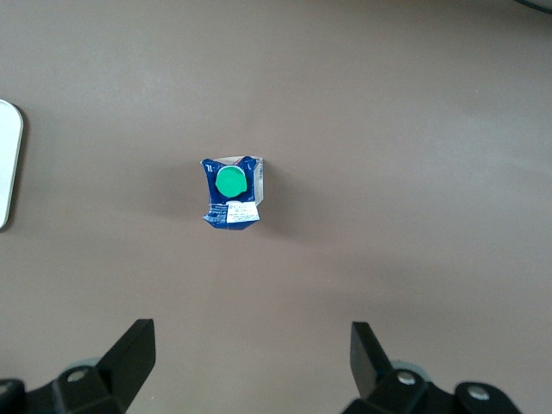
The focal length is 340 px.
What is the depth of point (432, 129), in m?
0.549
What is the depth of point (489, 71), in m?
0.537
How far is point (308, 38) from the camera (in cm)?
52.4
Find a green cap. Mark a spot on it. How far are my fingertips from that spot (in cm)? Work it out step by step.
Where the fingertips would meet: at (256, 329), depth ≈ 16.4 cm
Green cap: at (230, 183), depth ≈ 35.9 cm
Forward = object depth - fingertip depth = 35.9 - 16.4 = 19.5 cm
Right of the fingertips ≈ -4.0 cm
Down from the fingertips ≈ -8.7 cm
Straight-line distance = sqrt(forward^2 + right^2 + down^2) = sqrt(19.5^2 + (-4.0)^2 + (-8.7)^2) = 21.7 cm
